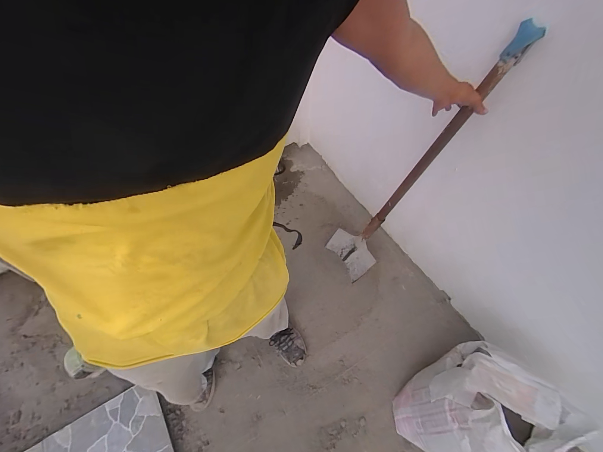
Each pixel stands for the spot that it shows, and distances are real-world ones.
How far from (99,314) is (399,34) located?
49.9 cm

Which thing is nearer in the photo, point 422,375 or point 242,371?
point 422,375

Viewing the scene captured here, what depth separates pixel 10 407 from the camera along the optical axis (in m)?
1.006

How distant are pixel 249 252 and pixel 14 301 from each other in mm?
1493

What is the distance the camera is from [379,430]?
1022 millimetres

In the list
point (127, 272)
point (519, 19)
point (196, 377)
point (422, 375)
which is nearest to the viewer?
point (127, 272)

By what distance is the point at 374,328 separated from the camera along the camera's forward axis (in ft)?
3.994

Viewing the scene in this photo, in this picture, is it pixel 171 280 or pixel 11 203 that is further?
pixel 171 280

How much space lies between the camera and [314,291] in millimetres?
1192

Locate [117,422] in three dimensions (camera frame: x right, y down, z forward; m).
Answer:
(-0.659, 0.704, 0.983)

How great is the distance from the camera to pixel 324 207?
4.900ft

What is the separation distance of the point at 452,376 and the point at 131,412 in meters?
1.118

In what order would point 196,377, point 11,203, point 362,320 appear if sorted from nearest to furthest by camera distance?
point 11,203 < point 196,377 < point 362,320

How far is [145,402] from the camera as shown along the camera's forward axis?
3.341 ft

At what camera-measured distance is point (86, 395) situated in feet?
3.446

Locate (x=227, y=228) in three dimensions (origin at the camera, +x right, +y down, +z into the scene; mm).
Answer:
(-77, 3, 287)

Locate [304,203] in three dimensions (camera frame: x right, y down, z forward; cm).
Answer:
(1.5, -12.6, 151.3)

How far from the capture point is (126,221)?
0.207 m

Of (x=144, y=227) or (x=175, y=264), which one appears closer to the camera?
(x=144, y=227)

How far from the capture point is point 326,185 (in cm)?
159.6

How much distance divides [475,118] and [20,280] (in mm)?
1908

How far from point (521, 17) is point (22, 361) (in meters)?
1.901

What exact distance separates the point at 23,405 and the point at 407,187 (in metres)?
1.579
